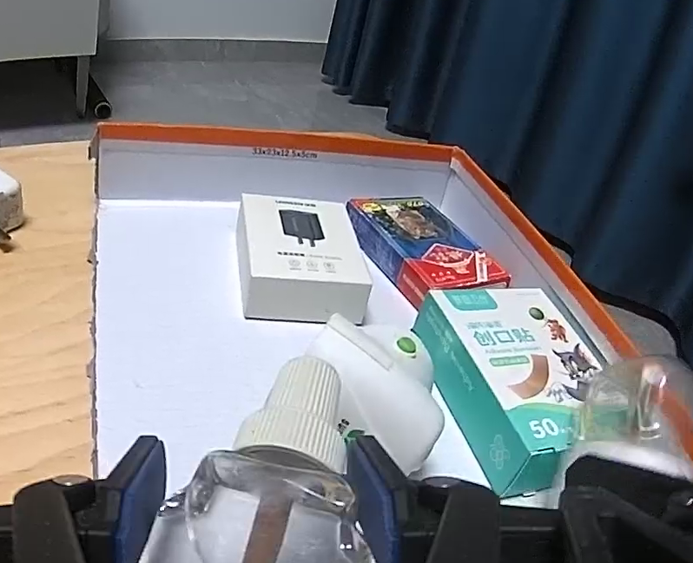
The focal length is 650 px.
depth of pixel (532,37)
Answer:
Depth: 1264 mm.
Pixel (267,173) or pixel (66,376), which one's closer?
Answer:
Pixel (66,376) is nearer.
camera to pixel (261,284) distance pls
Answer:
The depth is 287 mm.
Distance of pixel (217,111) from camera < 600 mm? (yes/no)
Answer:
no
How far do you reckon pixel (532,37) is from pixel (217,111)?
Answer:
~737 mm
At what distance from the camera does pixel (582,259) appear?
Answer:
It's 1180 mm away.
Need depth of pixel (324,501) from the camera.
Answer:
Around 122 mm.
